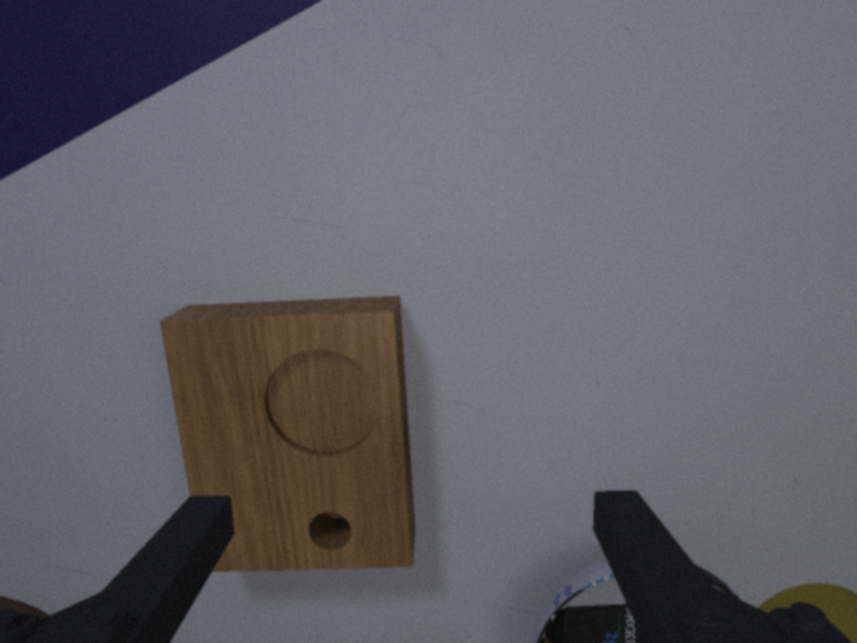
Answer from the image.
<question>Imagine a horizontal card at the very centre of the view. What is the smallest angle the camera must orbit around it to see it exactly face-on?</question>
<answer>Around 15 degrees</answer>
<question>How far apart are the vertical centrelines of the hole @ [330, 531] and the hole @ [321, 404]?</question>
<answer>Around 1.9 inches</answer>
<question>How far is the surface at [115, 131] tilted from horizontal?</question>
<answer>Around 0 degrees</answer>
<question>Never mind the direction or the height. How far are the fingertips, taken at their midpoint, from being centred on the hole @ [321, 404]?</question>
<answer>Around 1.4 inches</answer>
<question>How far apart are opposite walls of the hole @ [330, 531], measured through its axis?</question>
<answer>Around 0.6 inches</answer>
